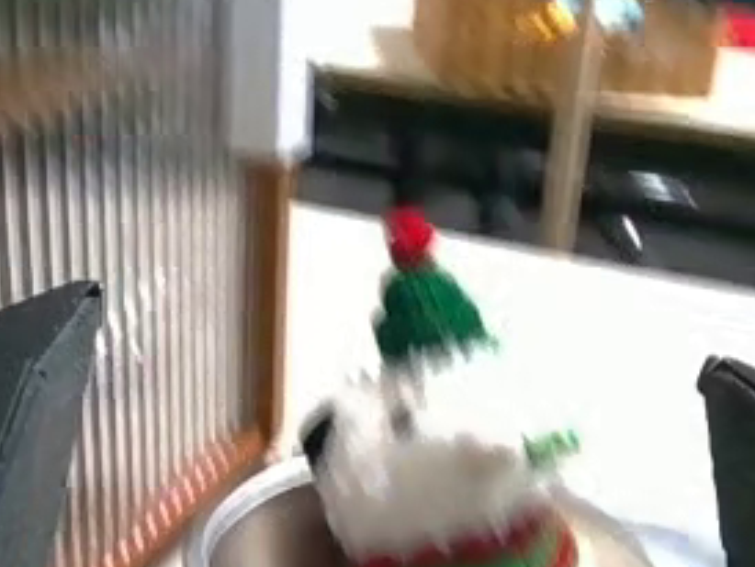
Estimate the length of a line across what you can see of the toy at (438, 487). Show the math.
Real span ~ 6.9 cm
Opposite edges: (331, 525), (573, 441)
Apparent span = sqrt((573 - 331)**2 + (525 - 441)**2) = 256 px
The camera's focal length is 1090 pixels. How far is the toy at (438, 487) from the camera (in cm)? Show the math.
Depth = focal length * real span / apparent span = 1090 * 6.9 / 256 = 29.4 cm
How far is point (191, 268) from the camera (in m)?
0.35
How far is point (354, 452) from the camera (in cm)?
28.9
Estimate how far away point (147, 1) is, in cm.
29.7
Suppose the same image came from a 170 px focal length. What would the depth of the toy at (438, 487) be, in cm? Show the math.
Depth = focal length * real span / apparent span = 170 * 6.9 / 256 = 4.6 cm
